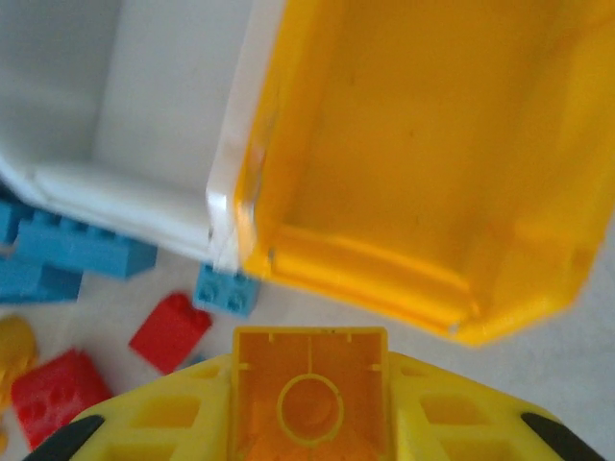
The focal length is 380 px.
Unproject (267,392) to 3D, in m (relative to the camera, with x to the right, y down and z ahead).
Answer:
(-0.007, 0.032, 0.074)

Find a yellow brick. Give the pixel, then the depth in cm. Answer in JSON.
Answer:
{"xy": [309, 394], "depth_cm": 7.5}

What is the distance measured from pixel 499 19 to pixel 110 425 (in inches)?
8.75

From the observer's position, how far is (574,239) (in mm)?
125

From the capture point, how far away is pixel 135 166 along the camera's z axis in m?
0.219

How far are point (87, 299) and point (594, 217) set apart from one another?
10.23 inches

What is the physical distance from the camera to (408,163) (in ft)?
0.650

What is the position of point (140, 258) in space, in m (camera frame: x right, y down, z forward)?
(-0.089, 0.015, 0.208)

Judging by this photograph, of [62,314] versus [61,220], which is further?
[62,314]

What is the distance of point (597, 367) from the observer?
0.665ft

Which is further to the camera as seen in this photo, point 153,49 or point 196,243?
point 153,49

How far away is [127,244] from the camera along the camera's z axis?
0.196 metres

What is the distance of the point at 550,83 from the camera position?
0.169 meters

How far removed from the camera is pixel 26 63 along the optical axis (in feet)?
0.581

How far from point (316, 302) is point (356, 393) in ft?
0.468

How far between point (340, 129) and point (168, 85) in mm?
98

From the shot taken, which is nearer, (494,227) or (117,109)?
(494,227)

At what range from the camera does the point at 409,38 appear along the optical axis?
0.189 m
